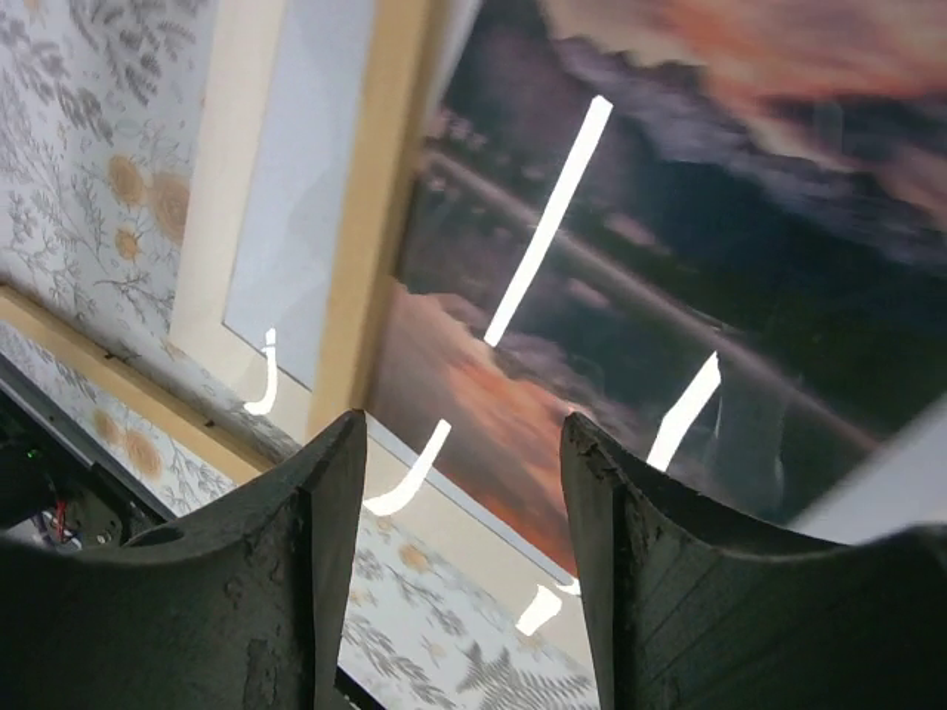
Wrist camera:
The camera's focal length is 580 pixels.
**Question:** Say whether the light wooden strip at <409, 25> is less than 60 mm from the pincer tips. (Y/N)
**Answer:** N.

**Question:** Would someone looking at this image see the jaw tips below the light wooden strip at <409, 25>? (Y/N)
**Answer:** Y.

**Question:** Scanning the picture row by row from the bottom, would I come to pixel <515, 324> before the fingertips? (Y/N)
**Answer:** N.

